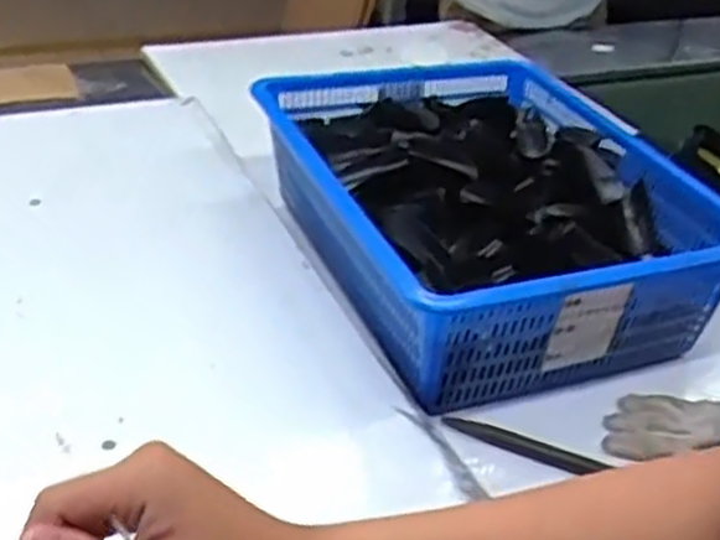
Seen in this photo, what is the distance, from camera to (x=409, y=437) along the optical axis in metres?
0.778

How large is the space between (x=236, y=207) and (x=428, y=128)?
24.2 centimetres

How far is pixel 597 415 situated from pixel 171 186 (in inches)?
21.34

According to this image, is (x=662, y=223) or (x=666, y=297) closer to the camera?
(x=666, y=297)

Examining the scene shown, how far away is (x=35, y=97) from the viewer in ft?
4.291

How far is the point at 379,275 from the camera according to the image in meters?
0.791

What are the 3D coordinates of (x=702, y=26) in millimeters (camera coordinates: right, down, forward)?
(814, -580, 2207)

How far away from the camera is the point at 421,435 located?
2.526 feet

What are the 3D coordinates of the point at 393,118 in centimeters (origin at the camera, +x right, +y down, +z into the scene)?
(3.5, -15.7, 96.9)

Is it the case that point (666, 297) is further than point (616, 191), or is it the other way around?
point (616, 191)

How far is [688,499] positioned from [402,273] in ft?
1.186

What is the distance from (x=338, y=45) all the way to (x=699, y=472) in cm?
121.3

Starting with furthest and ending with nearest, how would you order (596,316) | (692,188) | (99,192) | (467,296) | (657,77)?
(657,77), (99,192), (692,188), (596,316), (467,296)

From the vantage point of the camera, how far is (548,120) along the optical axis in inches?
42.89

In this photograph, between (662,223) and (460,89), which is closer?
(662,223)

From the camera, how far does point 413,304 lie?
731 millimetres

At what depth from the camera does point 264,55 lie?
1.526 meters

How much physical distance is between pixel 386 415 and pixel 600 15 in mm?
1439

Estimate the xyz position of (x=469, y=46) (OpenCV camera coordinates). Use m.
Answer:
(0.198, -0.406, 1.694)

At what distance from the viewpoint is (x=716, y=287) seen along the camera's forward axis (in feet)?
2.813

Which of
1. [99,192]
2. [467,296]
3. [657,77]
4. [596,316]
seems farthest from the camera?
[657,77]

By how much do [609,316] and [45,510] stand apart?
536 millimetres

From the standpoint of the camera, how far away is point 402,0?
2.691 metres
